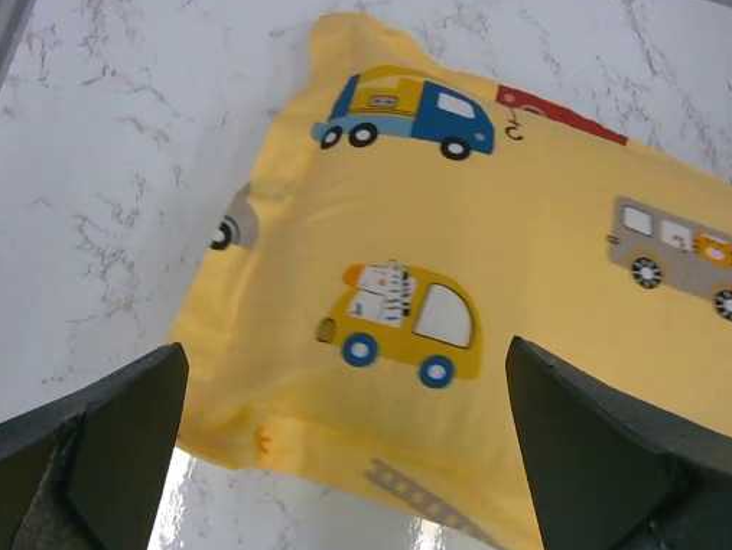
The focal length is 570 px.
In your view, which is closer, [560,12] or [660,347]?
[660,347]

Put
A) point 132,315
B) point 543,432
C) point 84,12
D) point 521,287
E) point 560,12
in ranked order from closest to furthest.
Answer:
point 543,432 → point 521,287 → point 132,315 → point 84,12 → point 560,12

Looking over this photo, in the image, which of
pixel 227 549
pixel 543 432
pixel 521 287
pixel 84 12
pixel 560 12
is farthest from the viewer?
pixel 560 12

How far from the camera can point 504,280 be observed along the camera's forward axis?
0.30 m

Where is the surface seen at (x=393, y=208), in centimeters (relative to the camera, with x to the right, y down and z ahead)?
(1.5, -3.6, 31.0)

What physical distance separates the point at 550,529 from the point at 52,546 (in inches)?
3.72

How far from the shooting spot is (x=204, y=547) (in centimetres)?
34.3

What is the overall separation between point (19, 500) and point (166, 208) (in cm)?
33.9

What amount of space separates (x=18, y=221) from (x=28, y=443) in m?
0.35

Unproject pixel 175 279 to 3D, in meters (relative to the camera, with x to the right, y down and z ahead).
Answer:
(-0.130, 0.003, 0.383)

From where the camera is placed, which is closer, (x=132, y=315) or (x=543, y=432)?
(x=543, y=432)

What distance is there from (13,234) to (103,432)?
13.07 inches

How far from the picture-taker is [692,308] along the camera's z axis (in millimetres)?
312

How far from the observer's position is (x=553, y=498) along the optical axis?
0.12 meters

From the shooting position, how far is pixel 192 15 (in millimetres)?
439

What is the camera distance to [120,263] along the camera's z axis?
0.38m

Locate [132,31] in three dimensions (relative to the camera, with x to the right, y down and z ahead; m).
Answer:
(-0.178, -0.186, 0.426)

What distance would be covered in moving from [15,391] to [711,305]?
1.365 ft

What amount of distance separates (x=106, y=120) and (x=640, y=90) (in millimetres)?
442

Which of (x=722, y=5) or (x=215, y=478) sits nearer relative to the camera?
(x=215, y=478)

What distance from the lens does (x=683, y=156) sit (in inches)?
19.35

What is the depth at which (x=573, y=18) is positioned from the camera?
0.51 metres

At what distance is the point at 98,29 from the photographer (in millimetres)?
421
